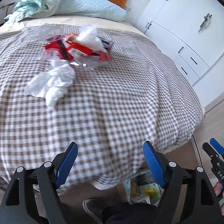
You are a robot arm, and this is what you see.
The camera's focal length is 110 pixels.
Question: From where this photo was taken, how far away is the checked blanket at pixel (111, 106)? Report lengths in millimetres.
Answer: 226 millimetres

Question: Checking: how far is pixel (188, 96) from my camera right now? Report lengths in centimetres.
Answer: 44.4 centimetres

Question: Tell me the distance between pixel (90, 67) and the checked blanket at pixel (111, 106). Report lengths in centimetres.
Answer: 14.1 centimetres

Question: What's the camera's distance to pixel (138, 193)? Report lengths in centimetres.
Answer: 50.9 centimetres

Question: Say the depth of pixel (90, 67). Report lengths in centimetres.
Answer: 28.1 centimetres

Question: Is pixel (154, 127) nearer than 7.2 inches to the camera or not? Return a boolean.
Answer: false

